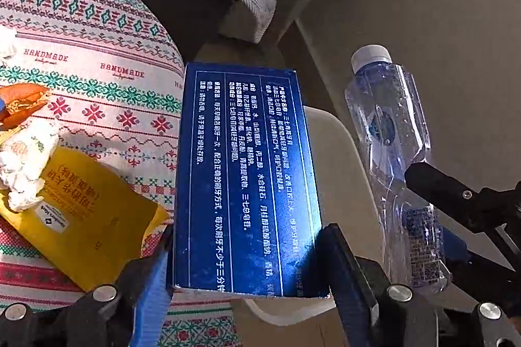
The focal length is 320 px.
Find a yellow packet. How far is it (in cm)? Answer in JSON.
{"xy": [79, 220], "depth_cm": 17.4}
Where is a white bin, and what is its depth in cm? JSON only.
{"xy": [337, 143], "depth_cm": 41.8}
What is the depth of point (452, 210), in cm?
14.1
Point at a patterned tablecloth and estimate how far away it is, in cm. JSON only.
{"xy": [1, 251], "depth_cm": 14.5}
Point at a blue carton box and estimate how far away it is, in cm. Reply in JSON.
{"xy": [247, 174], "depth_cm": 12.0}
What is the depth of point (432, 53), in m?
0.566
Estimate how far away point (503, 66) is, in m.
0.443
